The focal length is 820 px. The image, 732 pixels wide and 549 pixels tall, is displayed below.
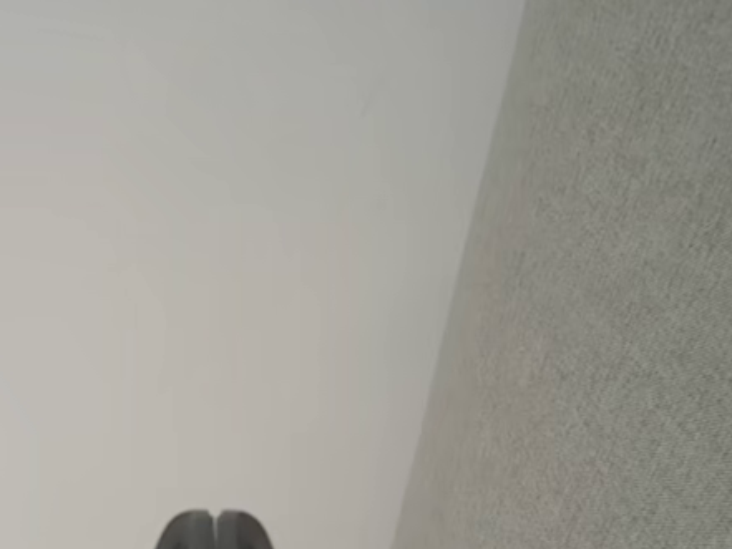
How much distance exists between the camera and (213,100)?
50.8cm

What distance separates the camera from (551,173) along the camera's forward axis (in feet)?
1.025

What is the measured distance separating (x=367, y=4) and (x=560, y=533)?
353mm

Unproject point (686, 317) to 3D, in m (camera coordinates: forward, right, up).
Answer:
(0.225, 0.080, -0.012)

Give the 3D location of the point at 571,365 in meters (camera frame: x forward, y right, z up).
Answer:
(0.280, 0.065, -0.031)

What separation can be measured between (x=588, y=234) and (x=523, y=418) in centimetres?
7.4

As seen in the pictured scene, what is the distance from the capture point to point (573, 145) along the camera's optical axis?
298mm

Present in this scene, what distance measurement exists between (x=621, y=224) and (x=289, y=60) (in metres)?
0.304

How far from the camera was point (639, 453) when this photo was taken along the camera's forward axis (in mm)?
239

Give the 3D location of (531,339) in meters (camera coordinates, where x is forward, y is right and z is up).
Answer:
(0.313, 0.059, -0.025)

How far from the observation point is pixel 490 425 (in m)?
0.345

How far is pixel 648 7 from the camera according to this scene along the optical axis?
10.19 inches

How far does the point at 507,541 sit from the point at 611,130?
15.2cm

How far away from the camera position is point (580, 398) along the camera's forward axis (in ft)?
0.895

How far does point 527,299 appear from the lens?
321 mm

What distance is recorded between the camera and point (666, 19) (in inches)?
9.74
